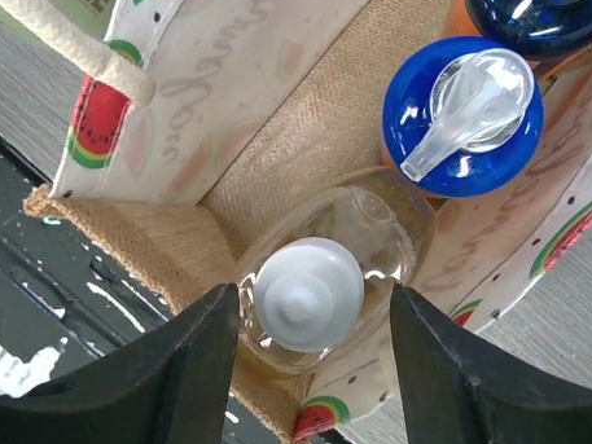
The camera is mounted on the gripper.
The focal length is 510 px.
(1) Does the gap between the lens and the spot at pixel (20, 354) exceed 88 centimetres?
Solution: no
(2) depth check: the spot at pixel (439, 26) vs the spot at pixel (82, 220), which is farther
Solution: the spot at pixel (439, 26)
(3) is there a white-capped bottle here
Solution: yes
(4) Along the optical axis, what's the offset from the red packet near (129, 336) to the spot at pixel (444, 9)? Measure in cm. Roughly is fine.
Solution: I can't see the red packet here.
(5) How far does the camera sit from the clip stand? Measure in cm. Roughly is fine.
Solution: I can't spot any clip stand.
